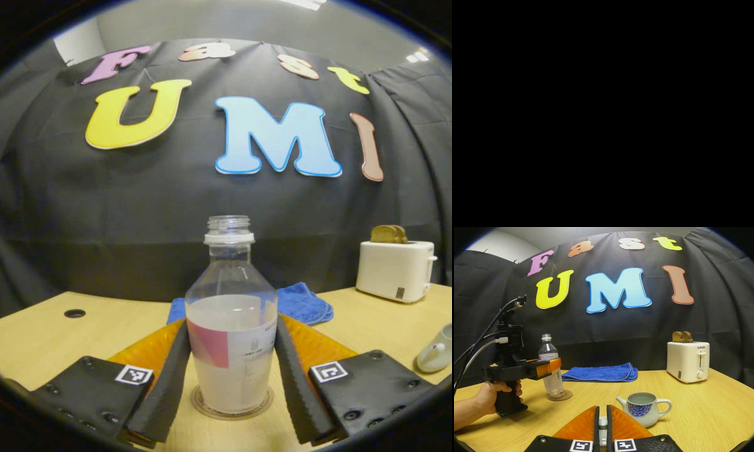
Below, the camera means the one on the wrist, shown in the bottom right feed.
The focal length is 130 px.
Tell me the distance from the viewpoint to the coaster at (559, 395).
approx. 34.2 centimetres
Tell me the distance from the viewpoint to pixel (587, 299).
approx. 67.3 centimetres
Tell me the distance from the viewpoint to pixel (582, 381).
approx. 50.0 centimetres
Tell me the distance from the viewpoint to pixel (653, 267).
approx. 60.3 centimetres
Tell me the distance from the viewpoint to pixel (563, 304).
approx. 70.2 centimetres
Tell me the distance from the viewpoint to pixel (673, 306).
approx. 57.6 centimetres
